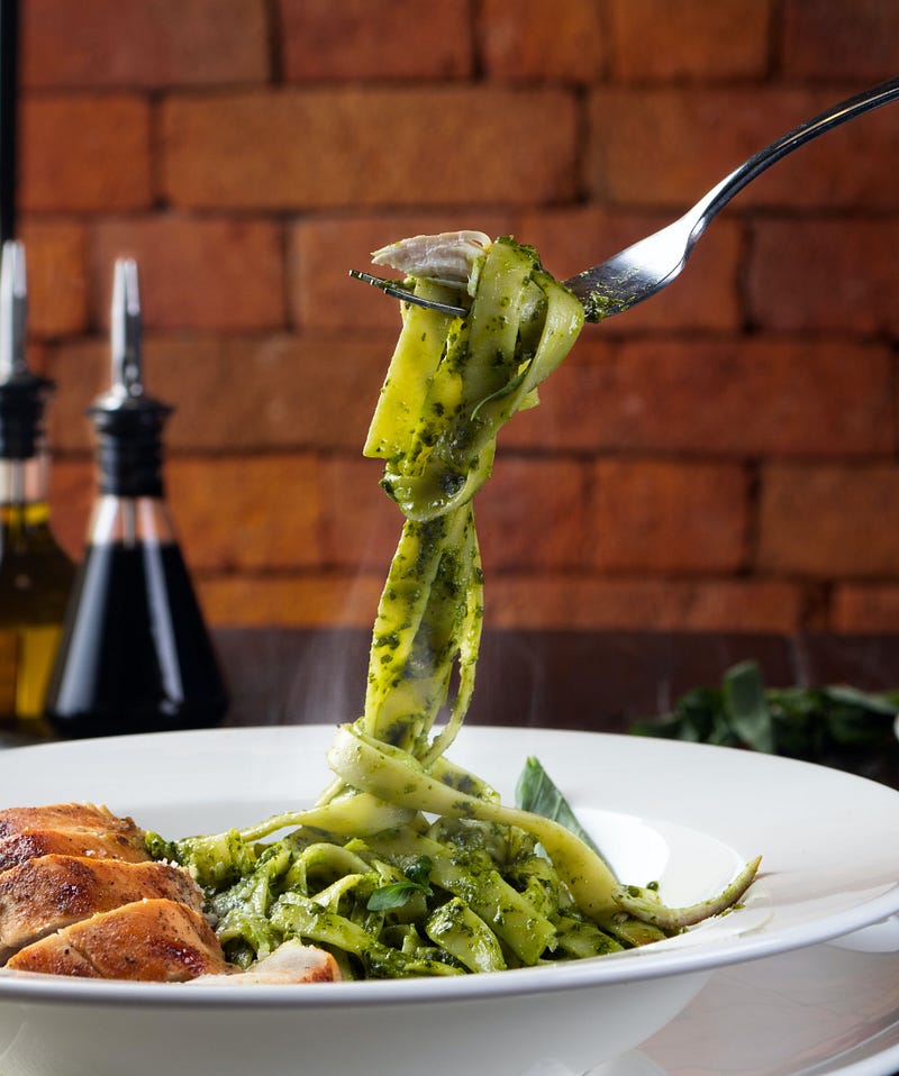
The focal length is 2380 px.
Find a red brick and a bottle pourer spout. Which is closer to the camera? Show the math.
Red brick: at (371, 147), depth ≈ 140.4 cm
Bottle pourer spout: at (126, 331), depth ≈ 86.6 cm
Depths: 86.6 < 140.4
Closer: bottle pourer spout
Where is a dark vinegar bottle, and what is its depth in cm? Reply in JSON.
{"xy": [134, 576], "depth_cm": 86.4}
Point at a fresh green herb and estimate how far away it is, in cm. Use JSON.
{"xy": [548, 801], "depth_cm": 71.8}
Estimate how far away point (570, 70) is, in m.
1.39
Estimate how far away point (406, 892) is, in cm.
64.9
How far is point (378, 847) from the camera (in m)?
0.68
